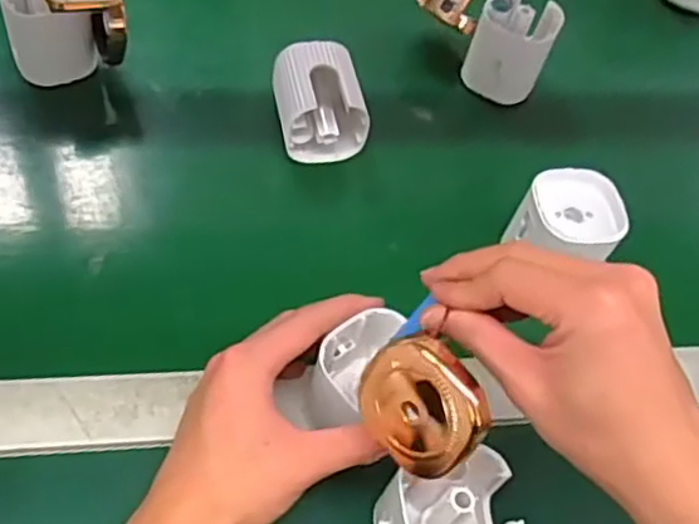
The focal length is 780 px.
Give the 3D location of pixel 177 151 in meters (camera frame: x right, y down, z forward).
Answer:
(-0.119, -0.076, 0.531)

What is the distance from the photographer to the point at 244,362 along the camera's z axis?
358 mm

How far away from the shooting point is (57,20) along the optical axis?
0.523m

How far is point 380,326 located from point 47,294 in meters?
0.199

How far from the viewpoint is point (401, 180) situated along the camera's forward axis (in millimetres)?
549

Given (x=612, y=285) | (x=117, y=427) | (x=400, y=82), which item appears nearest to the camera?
(x=612, y=285)

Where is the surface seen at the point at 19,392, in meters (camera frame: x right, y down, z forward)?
(-0.177, 0.070, 0.410)

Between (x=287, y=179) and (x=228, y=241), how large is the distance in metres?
0.063

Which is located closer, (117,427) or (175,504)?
(175,504)

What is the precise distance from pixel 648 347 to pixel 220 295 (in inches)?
10.72

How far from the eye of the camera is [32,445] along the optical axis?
0.390m

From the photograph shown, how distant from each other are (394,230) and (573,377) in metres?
0.236

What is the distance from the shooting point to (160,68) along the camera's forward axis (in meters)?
0.565

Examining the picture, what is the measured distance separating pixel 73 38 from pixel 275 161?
0.543ft

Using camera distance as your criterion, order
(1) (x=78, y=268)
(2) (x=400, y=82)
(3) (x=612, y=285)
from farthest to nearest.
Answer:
(2) (x=400, y=82), (1) (x=78, y=268), (3) (x=612, y=285)

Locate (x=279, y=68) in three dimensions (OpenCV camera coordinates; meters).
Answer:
(-0.049, -0.134, 0.538)

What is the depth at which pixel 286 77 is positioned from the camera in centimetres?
53.1

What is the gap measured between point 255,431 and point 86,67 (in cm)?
32.5

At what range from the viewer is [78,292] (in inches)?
18.01

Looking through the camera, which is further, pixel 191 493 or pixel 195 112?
pixel 195 112

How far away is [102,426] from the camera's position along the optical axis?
15.95 inches

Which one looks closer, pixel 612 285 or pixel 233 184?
pixel 612 285

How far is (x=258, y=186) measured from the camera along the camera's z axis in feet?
1.721
